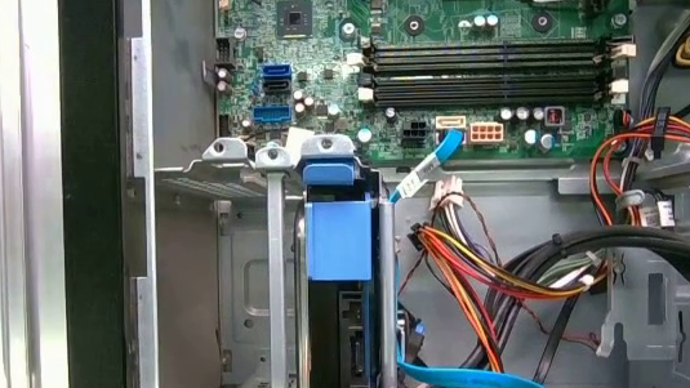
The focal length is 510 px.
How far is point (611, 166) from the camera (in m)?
0.300
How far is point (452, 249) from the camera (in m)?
0.259
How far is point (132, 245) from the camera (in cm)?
16.2
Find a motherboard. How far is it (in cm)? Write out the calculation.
Location: (388, 39)
Endpoints: (218, 47), (614, 47)
Size in the image = 614 - 218 = 396 px
Real size ≈ 22.8 cm
Depth = focal length · real size / size in the image = 510 · 22.8 / 396 = 29.4 cm
